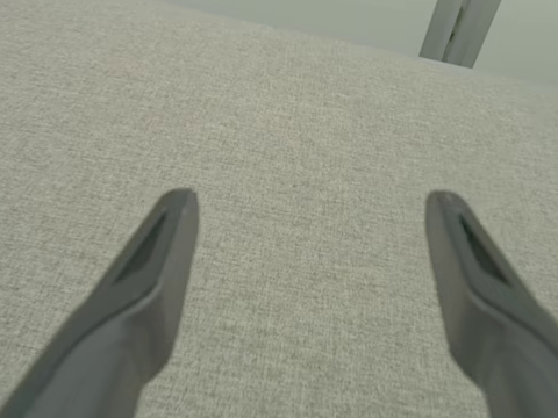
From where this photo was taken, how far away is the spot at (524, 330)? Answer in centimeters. 7.3 centimeters.
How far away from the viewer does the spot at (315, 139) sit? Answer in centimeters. 30.0 centimeters.
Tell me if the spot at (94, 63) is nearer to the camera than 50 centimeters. Yes.
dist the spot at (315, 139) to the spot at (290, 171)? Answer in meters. 0.033 meters.
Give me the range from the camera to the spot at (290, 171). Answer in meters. 0.276 meters.
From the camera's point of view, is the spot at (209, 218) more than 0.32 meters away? No.
